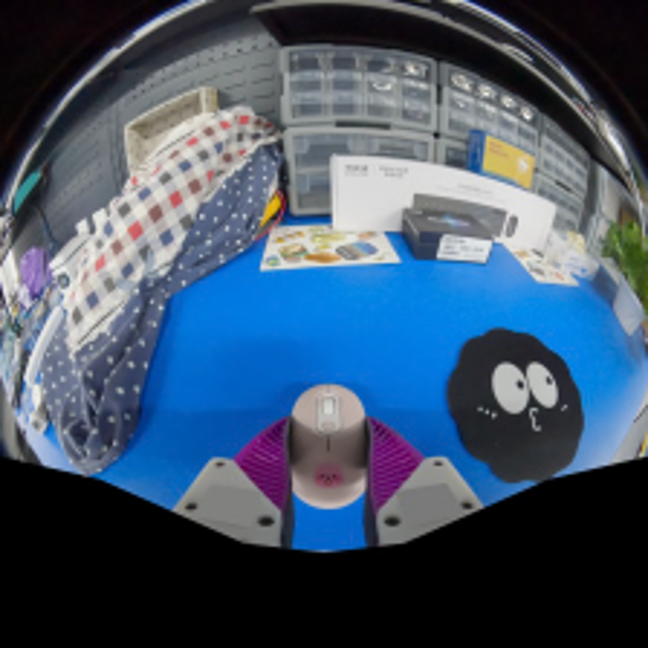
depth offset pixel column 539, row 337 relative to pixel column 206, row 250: -86 mm
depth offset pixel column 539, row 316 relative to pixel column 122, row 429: 115 mm
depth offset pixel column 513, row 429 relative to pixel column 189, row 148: -98 mm
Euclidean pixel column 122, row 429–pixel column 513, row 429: 385 mm
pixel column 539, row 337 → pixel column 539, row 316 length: 51 mm
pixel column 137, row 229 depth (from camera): 246 mm
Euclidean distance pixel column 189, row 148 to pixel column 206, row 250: 175 mm
